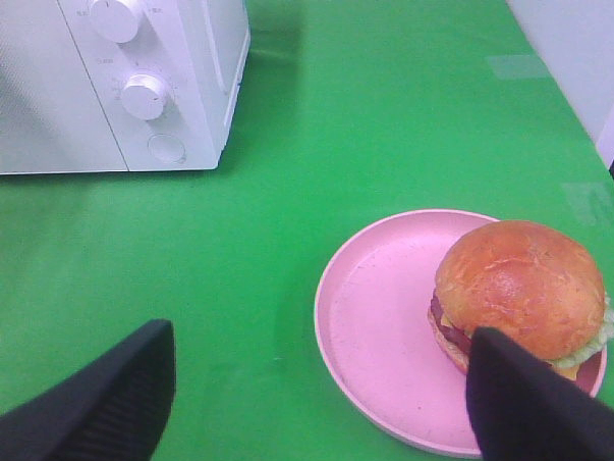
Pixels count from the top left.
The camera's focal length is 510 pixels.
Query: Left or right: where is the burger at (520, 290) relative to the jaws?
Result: Hmm, right.
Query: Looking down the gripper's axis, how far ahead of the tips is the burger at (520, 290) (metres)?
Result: The burger at (520, 290): 0.153 m.
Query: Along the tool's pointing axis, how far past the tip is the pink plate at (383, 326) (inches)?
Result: That'd be 9.3 in.
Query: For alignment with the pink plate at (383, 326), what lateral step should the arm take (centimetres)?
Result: 4.9 cm to the right or so.
